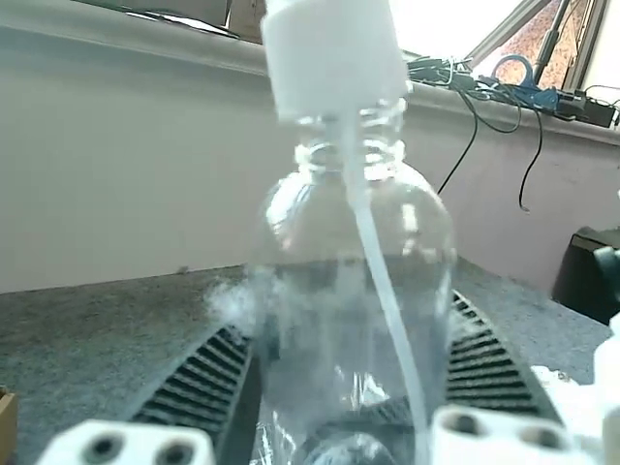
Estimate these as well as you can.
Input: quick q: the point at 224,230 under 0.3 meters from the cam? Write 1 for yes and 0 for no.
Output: 0
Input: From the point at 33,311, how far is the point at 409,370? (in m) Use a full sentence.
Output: Between the point at 33,311 and the point at 409,370, the distance is 0.371 meters.
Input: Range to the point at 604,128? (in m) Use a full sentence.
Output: The camera depth at the point at 604,128 is 0.957 meters.
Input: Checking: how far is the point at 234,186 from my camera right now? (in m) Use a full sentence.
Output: In camera coordinates, the point at 234,186 has a depth of 0.531 meters.
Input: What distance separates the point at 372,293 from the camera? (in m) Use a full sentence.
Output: Looking through the camera, the point at 372,293 is about 0.091 meters away.
